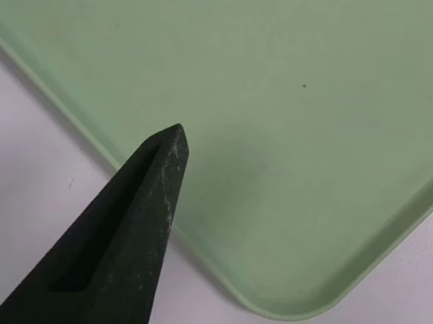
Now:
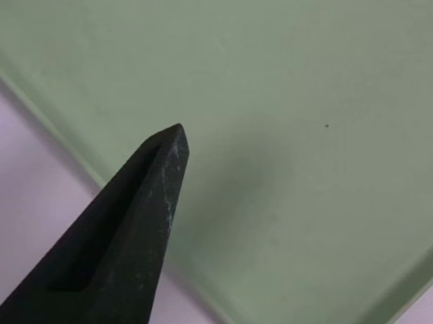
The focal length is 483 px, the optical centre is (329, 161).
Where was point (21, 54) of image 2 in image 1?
[14, 19]
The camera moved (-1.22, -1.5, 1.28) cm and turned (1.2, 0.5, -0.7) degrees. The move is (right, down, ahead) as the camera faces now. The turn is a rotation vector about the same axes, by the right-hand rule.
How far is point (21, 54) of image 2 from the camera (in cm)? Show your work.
In image 1: (14, 19)
Lens distortion: too large to triangulate
Estimated depth ≈ 19.0 cm
